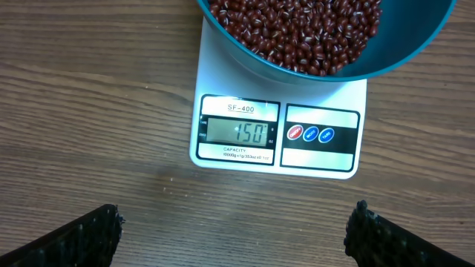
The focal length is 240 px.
- right of the claw: the white plastic scale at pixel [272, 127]? Answer yes or no.
- Yes.
- my fingertips and the blue bowl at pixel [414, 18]: how far apart? Tell me briefly.
- It's 172mm.
- The display closer than 80mm to the fingertips? Answer yes or no.
- No.
- How far is the white plastic scale beyond where the jaws currently end, along the gripper axis? Tell me briefly.
- The white plastic scale is 121mm ahead.
